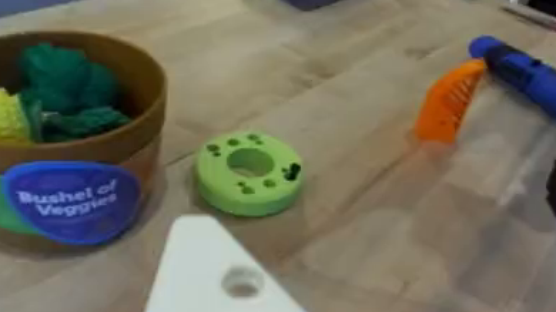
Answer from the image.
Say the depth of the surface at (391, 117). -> roughly 54.3cm
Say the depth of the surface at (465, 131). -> roughly 54.0cm
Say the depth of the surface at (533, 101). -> roughly 61.6cm
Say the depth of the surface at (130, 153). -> roughly 31.1cm
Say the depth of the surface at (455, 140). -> roughly 52.4cm
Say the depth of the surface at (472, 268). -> roughly 38.4cm
